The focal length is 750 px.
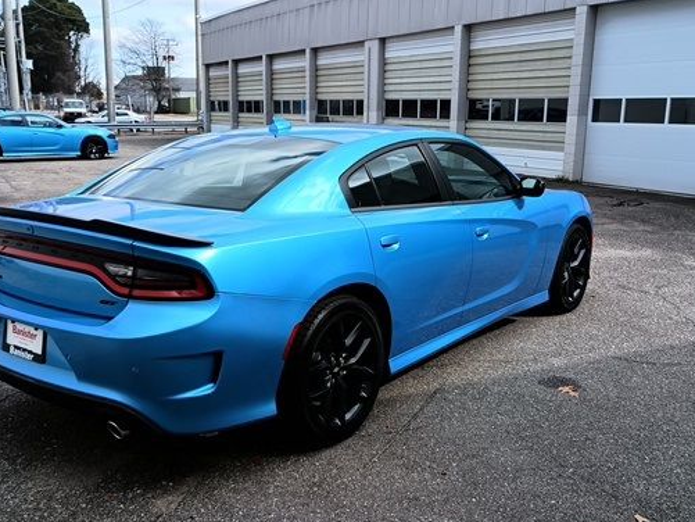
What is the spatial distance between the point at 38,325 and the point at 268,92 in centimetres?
2891

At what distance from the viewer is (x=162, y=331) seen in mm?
2878

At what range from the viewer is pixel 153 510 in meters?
3.04

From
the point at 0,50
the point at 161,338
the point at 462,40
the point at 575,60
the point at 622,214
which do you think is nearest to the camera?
the point at 161,338

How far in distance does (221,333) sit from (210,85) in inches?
1438

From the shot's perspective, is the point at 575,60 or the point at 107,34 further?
the point at 107,34

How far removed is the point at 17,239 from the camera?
11.1ft

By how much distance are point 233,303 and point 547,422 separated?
1934 millimetres

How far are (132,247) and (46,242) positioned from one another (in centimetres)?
53

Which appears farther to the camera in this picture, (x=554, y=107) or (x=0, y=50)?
(x=0, y=50)

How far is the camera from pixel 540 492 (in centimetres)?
325

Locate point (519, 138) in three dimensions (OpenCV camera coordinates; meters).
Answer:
(4.10, -2.92, 18.08)

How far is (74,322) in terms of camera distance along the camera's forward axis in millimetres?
3056

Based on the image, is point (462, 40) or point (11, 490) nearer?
point (11, 490)

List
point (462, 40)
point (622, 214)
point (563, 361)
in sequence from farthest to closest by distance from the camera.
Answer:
point (462, 40), point (622, 214), point (563, 361)

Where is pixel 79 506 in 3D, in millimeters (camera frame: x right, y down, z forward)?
(-1115, 1019, 3056)

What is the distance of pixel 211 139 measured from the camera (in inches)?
183

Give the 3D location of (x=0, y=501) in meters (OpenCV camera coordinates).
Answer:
(-1.46, 1.01, 3.08)

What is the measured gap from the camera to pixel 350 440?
12.2ft

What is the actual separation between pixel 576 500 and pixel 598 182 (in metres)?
13.9

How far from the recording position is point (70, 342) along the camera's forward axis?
9.91 feet

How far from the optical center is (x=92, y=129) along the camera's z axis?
22209 mm

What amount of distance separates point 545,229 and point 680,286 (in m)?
2.49
